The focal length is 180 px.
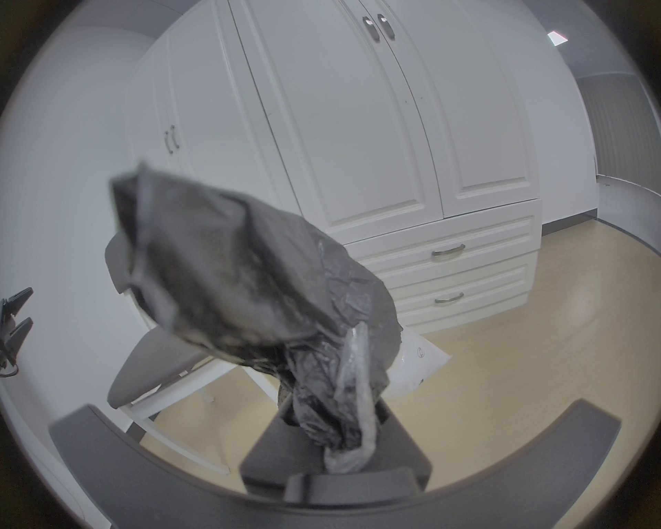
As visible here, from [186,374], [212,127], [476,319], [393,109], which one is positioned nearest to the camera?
[186,374]

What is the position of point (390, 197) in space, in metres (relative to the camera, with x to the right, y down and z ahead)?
(0.166, -0.185, 0.462)

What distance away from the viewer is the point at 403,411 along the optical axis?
16.36 inches

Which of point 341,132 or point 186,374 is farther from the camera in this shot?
point 341,132

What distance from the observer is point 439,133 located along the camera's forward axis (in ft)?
1.193

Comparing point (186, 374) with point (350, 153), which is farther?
point (350, 153)

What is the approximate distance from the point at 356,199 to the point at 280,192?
228 millimetres

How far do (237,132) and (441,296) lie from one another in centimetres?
86.1

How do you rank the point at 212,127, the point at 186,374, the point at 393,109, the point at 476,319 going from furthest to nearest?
1. the point at 476,319
2. the point at 212,127
3. the point at 393,109
4. the point at 186,374

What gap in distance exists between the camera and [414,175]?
0.426 meters

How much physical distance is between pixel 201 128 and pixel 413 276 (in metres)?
0.875

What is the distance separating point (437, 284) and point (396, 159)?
41.0 centimetres

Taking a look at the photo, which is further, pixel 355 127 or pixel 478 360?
pixel 478 360

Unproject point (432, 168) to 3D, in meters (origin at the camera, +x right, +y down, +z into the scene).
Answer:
(0.276, -0.259, 0.409)

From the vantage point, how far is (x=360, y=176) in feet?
1.485

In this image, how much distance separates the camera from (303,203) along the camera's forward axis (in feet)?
1.660

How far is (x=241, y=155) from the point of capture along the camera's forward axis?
0.465 m

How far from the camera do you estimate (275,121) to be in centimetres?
41.2

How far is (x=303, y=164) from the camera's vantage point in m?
0.459

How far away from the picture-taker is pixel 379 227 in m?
0.500

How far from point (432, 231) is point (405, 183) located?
16.0 centimetres

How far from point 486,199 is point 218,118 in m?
0.869

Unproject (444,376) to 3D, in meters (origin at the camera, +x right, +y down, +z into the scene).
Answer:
(0.370, 0.361, 0.460)
